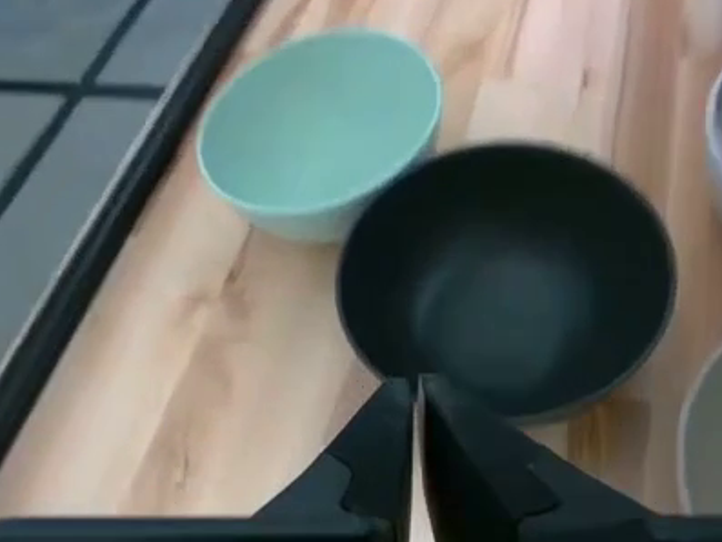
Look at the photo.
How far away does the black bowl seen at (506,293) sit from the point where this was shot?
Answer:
The black bowl seen at (506,293) sits about 0.314 m away.
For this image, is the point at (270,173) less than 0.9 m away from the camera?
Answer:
Yep.
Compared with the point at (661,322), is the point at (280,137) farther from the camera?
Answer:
Yep.
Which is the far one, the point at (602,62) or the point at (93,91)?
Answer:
The point at (93,91) is more distant.
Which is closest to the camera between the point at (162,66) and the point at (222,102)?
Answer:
Looks like the point at (222,102).
